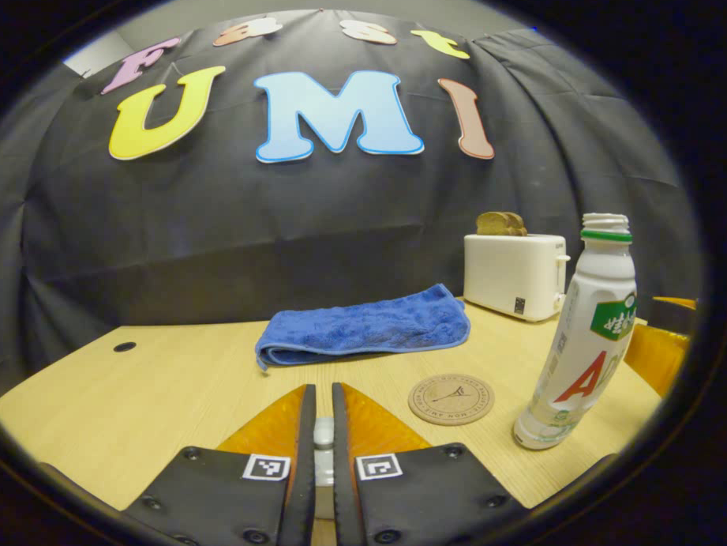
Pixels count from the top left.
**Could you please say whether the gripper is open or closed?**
The gripper is nearly closed, with only a narrow gap between its fingers.

**what depth is point (256, 112) at
Report lengths in inches.**
19.6

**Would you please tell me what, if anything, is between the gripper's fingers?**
A narrow, pale grey and white object

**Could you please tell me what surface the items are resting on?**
A light wooden table

